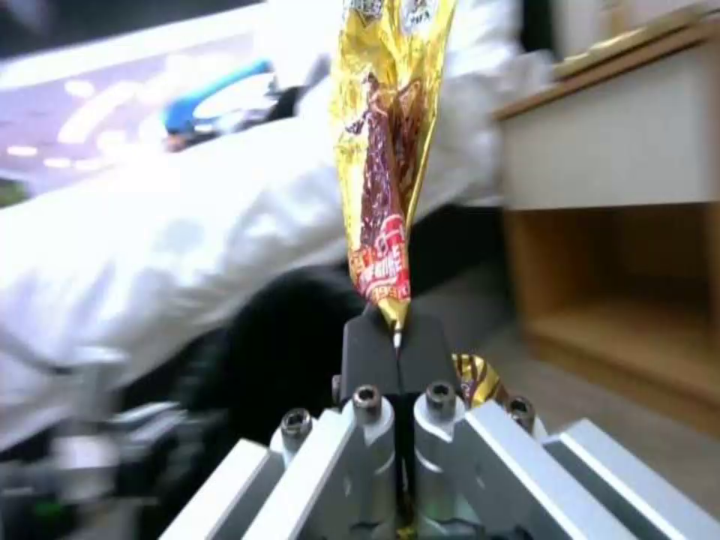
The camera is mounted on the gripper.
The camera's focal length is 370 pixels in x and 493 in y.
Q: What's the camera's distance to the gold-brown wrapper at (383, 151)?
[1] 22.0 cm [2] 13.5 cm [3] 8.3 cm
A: [2] 13.5 cm
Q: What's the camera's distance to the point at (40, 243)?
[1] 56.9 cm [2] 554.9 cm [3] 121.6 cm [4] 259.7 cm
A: [1] 56.9 cm
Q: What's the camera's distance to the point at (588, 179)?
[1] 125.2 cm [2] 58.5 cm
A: [2] 58.5 cm
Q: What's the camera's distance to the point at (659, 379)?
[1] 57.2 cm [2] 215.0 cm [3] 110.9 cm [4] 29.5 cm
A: [1] 57.2 cm
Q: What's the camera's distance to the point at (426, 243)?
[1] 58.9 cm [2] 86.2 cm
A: [2] 86.2 cm
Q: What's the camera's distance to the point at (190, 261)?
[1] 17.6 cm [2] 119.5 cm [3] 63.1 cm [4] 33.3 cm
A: [3] 63.1 cm
